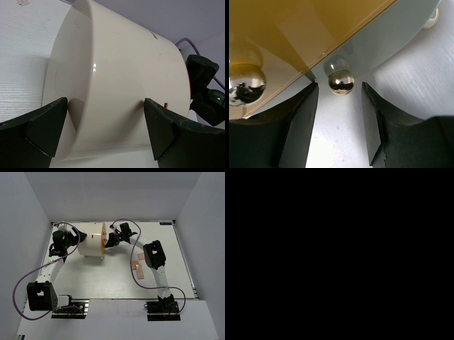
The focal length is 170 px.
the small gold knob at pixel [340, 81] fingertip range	2 cm.
